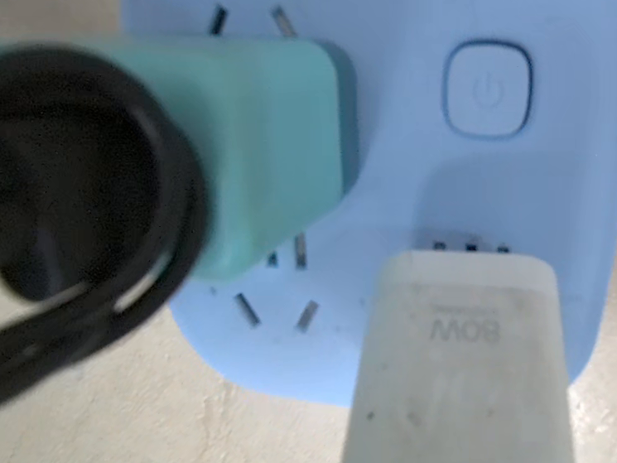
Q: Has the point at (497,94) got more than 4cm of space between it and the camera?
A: yes
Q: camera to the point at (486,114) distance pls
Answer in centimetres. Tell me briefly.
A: The point at (486,114) sits about 9.6cm away.
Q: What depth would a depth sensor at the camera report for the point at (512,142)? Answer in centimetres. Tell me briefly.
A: Approximately 9.6cm.
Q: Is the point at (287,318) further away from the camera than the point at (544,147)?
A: yes
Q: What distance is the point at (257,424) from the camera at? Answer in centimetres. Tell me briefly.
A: About 18.2cm from the camera.
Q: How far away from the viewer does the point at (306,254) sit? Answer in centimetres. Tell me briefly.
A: Depth: 11.7cm.
